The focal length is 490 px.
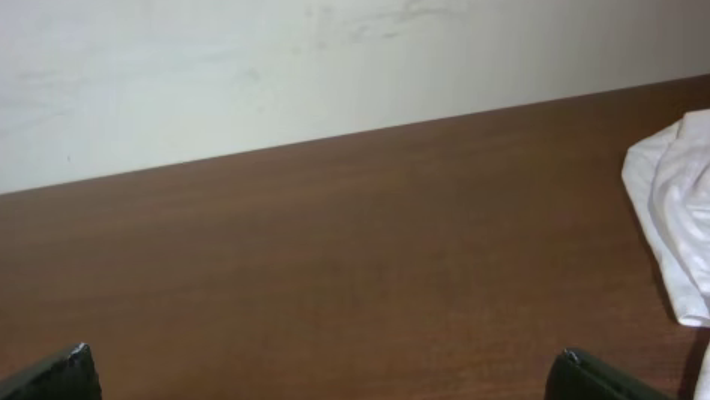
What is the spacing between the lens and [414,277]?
37.3 centimetres

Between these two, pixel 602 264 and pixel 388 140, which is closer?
pixel 602 264

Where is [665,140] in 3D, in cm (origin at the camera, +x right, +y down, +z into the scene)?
(29.1, -5.6, 47.3)

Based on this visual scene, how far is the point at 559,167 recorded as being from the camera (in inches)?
18.99

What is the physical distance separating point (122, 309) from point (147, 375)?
86 mm

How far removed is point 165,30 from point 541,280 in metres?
0.472

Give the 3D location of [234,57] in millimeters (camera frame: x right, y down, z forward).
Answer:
(-143, -169, 564)

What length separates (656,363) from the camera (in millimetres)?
285

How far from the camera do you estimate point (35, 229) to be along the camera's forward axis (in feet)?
1.731

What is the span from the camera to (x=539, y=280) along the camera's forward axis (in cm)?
35.3

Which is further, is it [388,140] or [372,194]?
[388,140]

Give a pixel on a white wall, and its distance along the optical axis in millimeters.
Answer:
(295, 27), 553 millimeters

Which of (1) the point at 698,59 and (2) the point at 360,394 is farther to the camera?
(1) the point at 698,59

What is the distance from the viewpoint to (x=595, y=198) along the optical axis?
42.8 centimetres

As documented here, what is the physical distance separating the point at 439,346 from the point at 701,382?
0.444ft

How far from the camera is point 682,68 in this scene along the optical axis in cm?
61.2

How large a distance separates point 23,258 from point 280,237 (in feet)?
0.916

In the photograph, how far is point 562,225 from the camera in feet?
1.324
